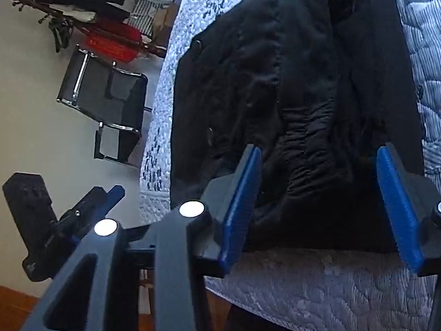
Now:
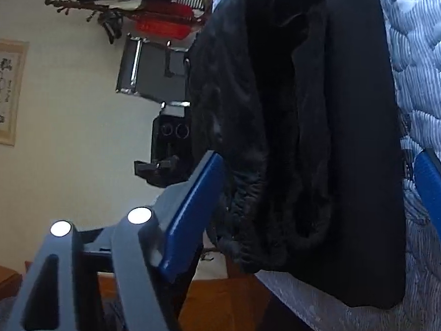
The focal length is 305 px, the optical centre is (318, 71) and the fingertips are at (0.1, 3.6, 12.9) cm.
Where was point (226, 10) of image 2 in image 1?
out of view
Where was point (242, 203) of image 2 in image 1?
[301, 136]
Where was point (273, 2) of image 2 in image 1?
out of view
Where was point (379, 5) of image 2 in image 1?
[396, 7]
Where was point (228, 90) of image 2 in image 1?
[297, 35]
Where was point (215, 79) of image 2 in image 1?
[270, 34]
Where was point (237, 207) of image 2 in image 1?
[291, 142]
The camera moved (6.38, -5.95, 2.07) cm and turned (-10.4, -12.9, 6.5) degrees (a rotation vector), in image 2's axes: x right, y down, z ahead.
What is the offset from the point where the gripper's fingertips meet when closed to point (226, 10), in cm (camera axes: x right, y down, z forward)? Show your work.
In image 1: out of view, so can't triangulate
Estimated depth ≈ 13.9 cm
Right of the camera ≈ -4.4 cm
Down from the camera ≈ -2.9 cm
Offset = (right, down, depth) − fingertips = (-4.4, -2.9, 13.9) − (0.1, 3.6, 12.9) = (-4.5, -6.5, 1.0) cm
Between the fingers? no
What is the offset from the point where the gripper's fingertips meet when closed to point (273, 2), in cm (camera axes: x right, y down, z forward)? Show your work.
In image 1: out of view, so can't triangulate
Estimated depth ≈ 14.6 cm
Right of the camera = (x − centre x) × depth / focal length = (273 − 318) × 14.6 / 305 = -2.2 cm
Down from the camera = (y − centre y) × depth / focal length = (2 − 71) × 14.6 / 305 = -3.3 cm
Offset = (right, down, depth) − fingertips = (-2.2, -3.3, 14.6) − (0.1, 3.6, 12.9) = (-2.3, -6.9, 1.7) cm
Between the fingers? no
